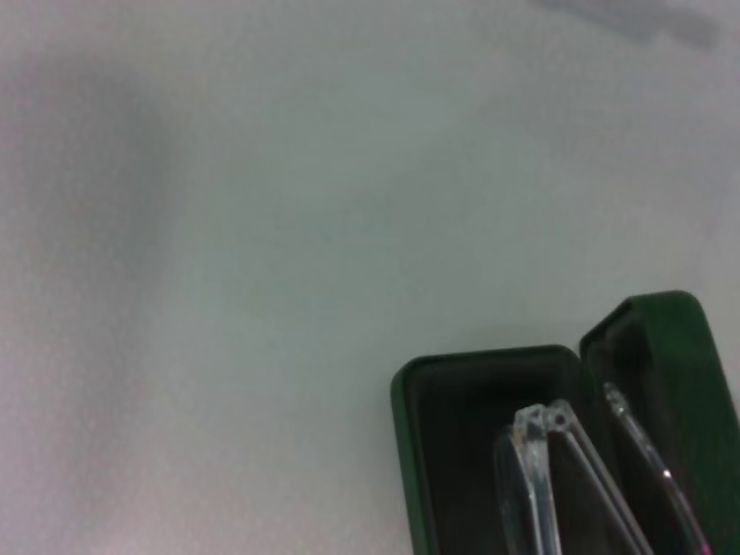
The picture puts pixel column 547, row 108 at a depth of 30 cm.
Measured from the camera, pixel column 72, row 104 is 26 cm away.
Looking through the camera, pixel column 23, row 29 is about 27 cm away.
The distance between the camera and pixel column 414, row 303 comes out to 26 cm.
